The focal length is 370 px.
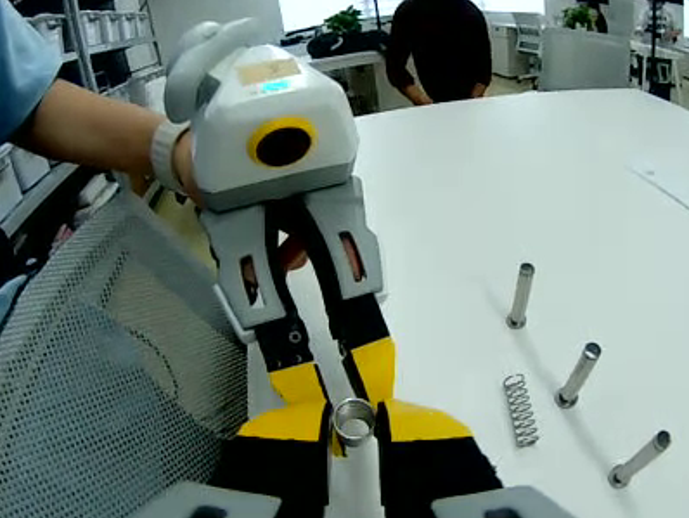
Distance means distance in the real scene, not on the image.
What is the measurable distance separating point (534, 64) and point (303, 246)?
440.7 cm

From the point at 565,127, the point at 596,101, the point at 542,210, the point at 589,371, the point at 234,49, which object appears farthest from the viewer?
the point at 596,101

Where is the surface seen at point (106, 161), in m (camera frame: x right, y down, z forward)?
(-0.186, -0.071, 0.233)

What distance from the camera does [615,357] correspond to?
22.2 cm

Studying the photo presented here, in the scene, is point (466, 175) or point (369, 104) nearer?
point (466, 175)

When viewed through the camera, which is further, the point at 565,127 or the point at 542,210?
the point at 565,127

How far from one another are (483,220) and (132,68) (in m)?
3.534

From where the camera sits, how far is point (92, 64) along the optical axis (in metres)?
1.692

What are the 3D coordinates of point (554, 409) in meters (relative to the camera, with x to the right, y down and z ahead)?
(0.143, 0.107, 0.208)

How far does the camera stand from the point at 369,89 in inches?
110.34

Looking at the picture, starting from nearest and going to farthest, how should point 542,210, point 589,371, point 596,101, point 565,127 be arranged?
point 589,371, point 542,210, point 565,127, point 596,101

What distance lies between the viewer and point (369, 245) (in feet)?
0.589

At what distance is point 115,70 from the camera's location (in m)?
2.063

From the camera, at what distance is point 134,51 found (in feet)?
8.514

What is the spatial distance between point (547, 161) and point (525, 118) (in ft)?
0.737

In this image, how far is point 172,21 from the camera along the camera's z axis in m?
3.325

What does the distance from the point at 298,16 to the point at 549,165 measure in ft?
13.823

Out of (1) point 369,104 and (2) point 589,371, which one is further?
(1) point 369,104

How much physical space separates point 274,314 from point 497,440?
6.54 inches

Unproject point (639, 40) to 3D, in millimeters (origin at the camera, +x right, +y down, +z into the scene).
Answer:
(3050, -2184, 2315)

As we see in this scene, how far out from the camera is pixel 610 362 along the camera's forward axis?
22.0 centimetres

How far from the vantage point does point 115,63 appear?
2047 mm

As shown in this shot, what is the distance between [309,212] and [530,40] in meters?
4.311
